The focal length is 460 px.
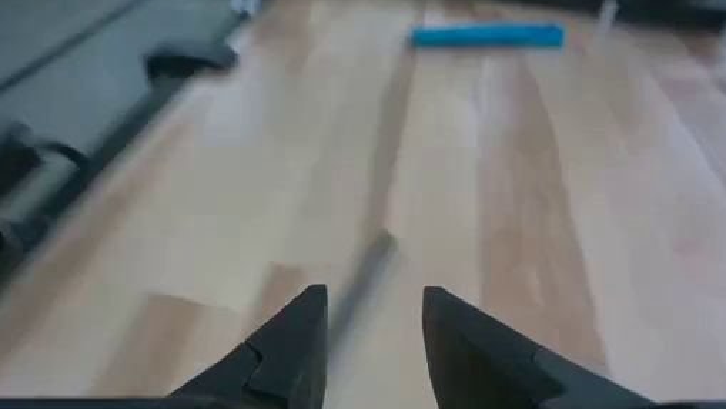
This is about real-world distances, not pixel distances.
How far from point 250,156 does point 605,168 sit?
0.650 ft

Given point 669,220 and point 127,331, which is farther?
point 669,220

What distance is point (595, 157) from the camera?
0.28 meters

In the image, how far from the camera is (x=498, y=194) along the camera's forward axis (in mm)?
243

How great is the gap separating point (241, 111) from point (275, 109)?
0.069ft

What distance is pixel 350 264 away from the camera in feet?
0.65

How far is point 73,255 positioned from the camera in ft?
0.61

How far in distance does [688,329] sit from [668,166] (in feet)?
0.40

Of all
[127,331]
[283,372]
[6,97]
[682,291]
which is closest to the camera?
[283,372]

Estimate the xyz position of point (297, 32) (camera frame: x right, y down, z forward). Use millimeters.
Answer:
(-54, -140, 378)

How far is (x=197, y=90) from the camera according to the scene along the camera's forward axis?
0.30m

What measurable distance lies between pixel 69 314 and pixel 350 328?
0.349 feet

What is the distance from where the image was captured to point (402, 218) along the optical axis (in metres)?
0.22

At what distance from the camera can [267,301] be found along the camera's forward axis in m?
0.18

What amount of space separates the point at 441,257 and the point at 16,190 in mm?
183

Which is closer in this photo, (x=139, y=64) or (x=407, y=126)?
(x=407, y=126)

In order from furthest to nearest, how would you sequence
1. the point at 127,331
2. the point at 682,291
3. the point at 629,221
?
the point at 629,221, the point at 682,291, the point at 127,331

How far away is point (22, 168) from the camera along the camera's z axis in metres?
0.18

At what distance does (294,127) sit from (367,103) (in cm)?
5.5

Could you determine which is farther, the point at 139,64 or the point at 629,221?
the point at 139,64

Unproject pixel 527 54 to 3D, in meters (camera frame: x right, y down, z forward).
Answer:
(0.129, -0.118, 0.379)

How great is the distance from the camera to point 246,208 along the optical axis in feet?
0.72

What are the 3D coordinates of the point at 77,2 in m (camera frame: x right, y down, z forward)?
(-1.587, -1.127, 2.497)
